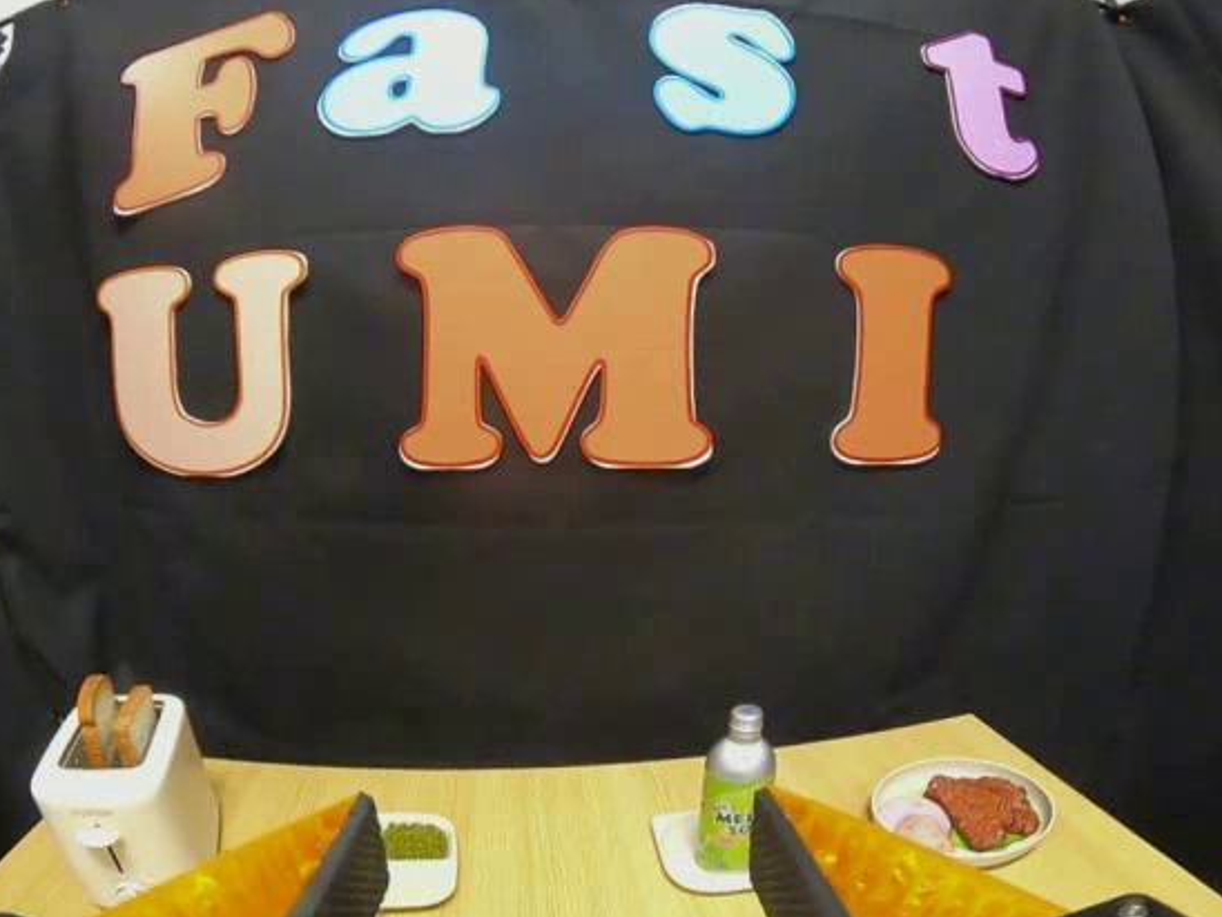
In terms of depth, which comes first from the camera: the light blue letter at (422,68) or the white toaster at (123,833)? white toaster
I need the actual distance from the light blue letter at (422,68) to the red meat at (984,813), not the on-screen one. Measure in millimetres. 1092
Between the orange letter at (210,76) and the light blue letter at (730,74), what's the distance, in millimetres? 647
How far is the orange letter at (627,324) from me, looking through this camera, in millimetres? 769
